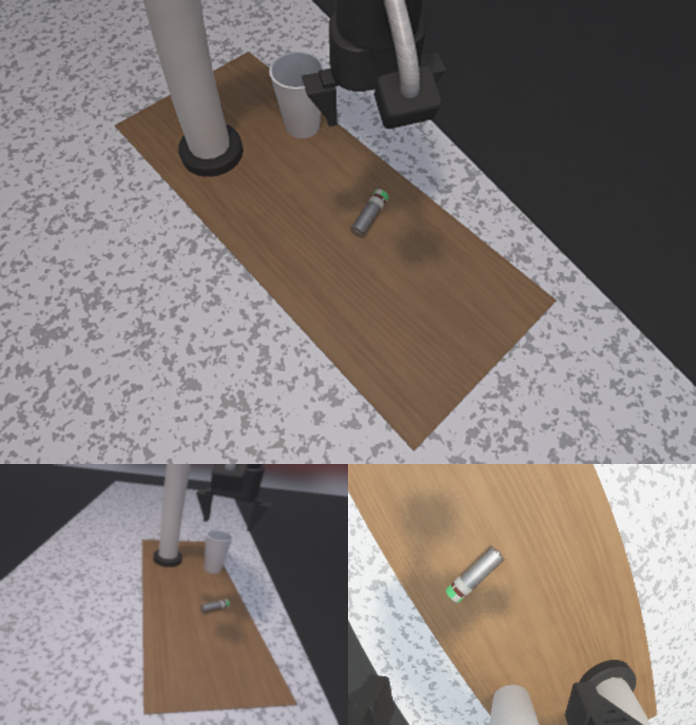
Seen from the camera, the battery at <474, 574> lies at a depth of 11 in.
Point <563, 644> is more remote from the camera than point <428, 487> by 4 in.
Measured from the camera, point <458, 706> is 15 in away.
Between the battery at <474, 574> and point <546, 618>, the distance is 4 in.
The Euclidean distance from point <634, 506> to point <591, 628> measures 6 in.
